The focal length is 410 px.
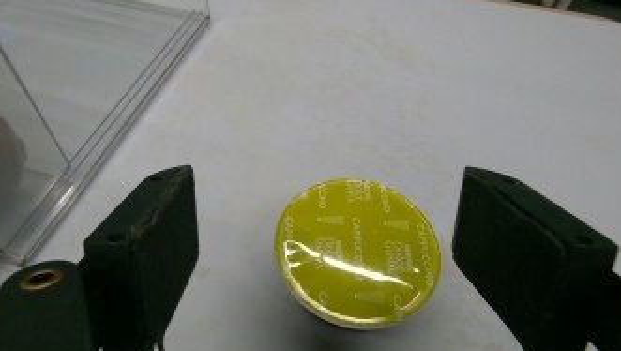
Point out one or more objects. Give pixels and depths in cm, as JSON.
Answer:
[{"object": "yellow-lidded capsule", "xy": [357, 252], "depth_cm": 12.6}]

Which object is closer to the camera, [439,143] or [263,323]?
[263,323]

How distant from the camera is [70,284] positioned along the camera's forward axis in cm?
6.2

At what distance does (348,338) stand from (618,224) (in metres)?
0.141

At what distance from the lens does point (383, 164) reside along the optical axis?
20.4 cm

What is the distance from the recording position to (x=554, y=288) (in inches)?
2.82

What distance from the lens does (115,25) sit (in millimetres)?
258

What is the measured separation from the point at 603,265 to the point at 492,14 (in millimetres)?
284

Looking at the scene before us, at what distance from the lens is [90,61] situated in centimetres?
23.3

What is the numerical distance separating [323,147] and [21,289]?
159mm

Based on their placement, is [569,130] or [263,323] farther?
[569,130]

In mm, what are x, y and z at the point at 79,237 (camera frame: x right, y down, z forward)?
(-96, 26, 164)

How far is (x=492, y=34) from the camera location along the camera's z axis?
288mm

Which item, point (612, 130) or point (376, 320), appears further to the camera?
point (612, 130)

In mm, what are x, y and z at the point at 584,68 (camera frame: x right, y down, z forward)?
(177, -69, 271)

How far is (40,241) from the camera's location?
159 millimetres

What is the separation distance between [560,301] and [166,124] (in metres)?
0.187

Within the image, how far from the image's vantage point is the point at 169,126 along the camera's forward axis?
0.208 m
